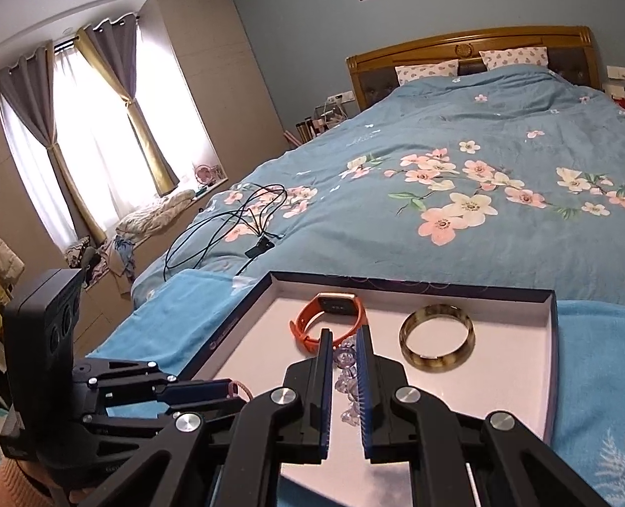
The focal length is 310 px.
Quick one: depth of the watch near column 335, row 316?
298 millimeters.

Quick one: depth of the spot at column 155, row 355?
349 millimeters.

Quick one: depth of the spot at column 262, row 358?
286 millimeters.

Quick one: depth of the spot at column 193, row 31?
1971 millimeters.

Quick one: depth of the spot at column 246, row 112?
2541 millimeters.

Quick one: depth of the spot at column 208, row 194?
2373 millimeters.

